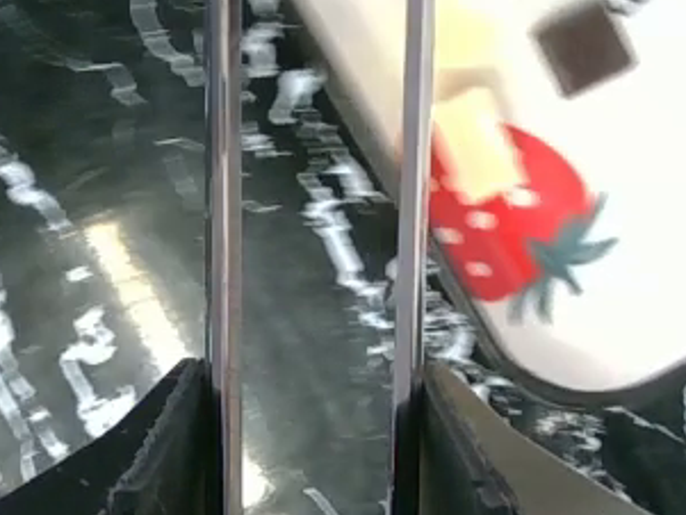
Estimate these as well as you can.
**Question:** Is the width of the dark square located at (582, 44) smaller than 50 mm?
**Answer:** yes

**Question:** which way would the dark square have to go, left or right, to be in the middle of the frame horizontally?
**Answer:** left

